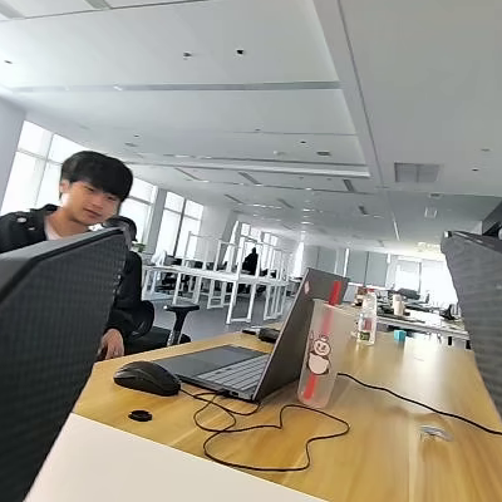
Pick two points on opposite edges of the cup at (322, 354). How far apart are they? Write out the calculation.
Real size ≈ 6.1 cm
Opposite edges: (305, 351), (341, 358)
Apparent size = √((341 − 305)² + (358 − 351)²) = 37 px
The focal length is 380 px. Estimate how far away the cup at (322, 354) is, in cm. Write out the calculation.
Distance from the camera = focal length × real size ÷ apparent size = 380 × 6.1 ÷ 37 = 62.6 cm
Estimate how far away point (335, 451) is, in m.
0.48
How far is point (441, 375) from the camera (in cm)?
100.4
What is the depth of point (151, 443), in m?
0.43
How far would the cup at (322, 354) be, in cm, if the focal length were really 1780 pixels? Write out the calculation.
Distance from the camera = focal length × real size ÷ apparent size = 1780 × 6.1 ÷ 37 = 293.5 cm
